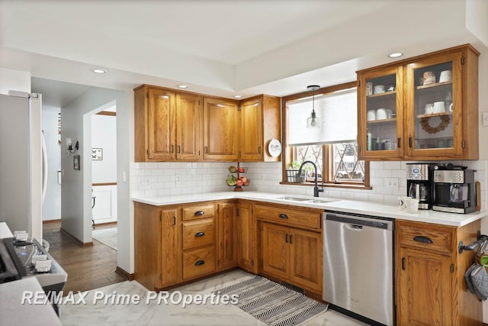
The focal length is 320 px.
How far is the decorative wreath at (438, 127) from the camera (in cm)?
257.1
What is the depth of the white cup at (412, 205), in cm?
255.7
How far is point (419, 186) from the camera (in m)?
2.656
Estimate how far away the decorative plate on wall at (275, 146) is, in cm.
419.1
